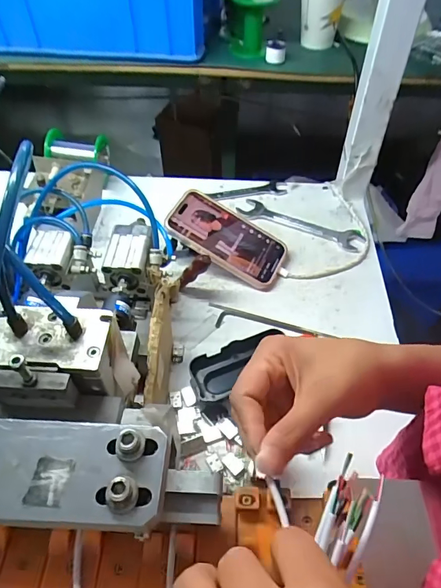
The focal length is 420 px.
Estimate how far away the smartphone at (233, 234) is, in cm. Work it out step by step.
Edges: (174, 207), (278, 271)
Actual span parallel to the image plane ≈ 15.5 cm
Span in pixels = √((278 − 174)² + (271 − 207)²) = 122 px
Depth = focal length × actual span ÷ span in pixels = 420 × 15.5 ÷ 122 = 53.4 cm
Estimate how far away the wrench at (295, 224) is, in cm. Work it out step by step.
Edges: (236, 207), (360, 248)
Actual span parallel to the image plane ≈ 18.5 cm
Span in pixels = √((360 − 236)² + (248 − 207)²) = 131 px
Depth = focal length × actual span ÷ span in pixels = 420 × 18.5 ÷ 131 = 59.3 cm
